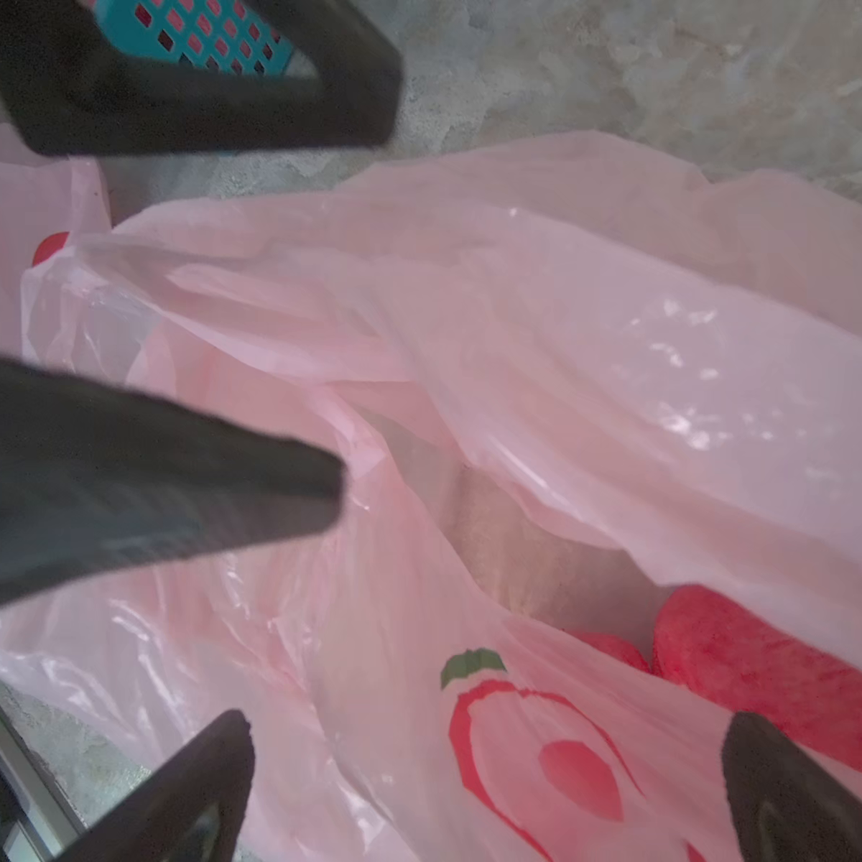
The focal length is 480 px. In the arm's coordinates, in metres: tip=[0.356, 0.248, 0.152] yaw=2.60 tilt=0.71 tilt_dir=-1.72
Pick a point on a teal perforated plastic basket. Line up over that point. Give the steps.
Teal perforated plastic basket: pixel (213, 34)
Where the gripper would land: (583, 628)
Offset right in the image ≈ -0.190 m
Offset up in the image ≈ 0.301 m
Image right, in the arm's axes = (cos(yaw), sin(yaw)) = (cos(2.60), sin(2.60)) = (-0.857, 0.516)
Image up, in the arm's axes = (-sin(yaw), cos(yaw)) = (-0.516, -0.857)
Move = offset right × image right + offset up × image up = -0.190 × (-0.857, 0.516) + 0.301 × (-0.516, -0.857) = (0.008, -0.356) m
New position = tip + move = (0.356, 0.248) + (0.008, -0.356) = (0.364, -0.108) m
Length of the move = √(0.008² + (-0.356)²) = 0.356 m
Lined up already (within 0.02 m)? 0.356 ≥ 0.02, so no
